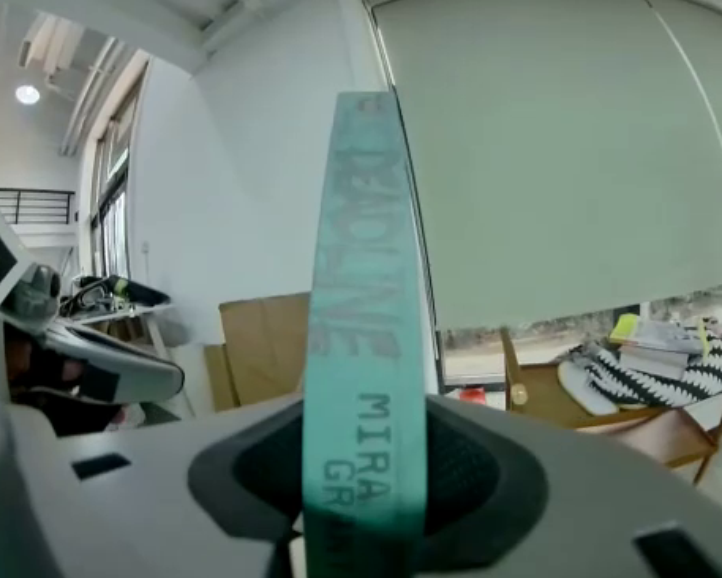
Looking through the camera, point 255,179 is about 1.015 m away.
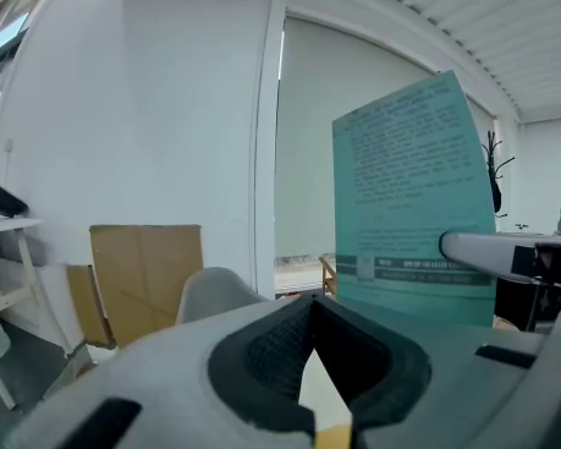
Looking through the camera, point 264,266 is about 0.950 m away.
